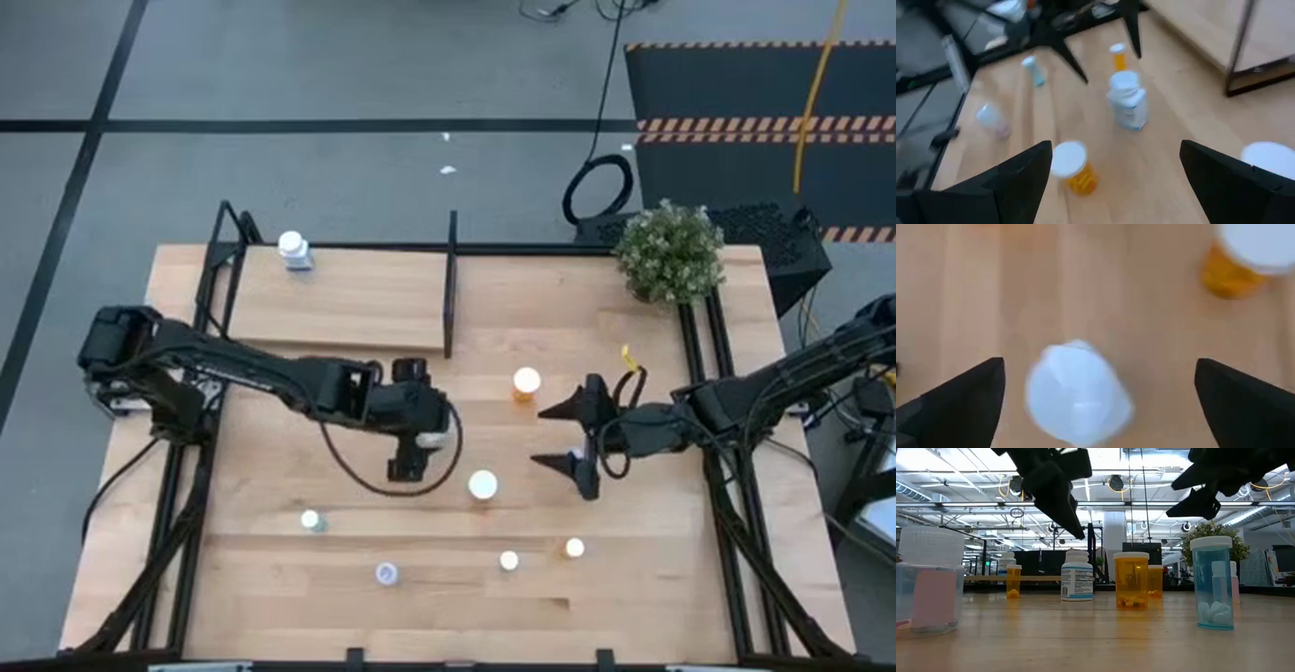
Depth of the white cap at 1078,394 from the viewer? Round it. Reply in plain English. 0.13 meters, roughly.
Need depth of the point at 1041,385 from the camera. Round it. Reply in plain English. I'd estimate 0.13 meters.
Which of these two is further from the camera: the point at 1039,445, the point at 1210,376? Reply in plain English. the point at 1039,445
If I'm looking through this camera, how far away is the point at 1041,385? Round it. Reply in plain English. About 0.13 meters from the camera.
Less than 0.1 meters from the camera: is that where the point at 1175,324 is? No.
